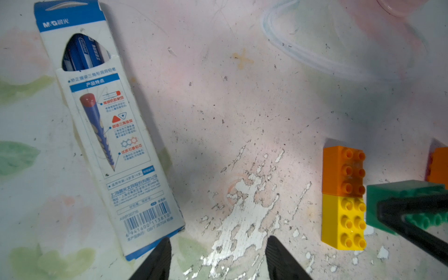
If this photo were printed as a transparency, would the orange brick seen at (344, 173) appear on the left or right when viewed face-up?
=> Right.
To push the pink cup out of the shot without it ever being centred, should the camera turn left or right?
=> Left.
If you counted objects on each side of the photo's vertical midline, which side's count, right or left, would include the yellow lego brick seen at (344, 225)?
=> Right.
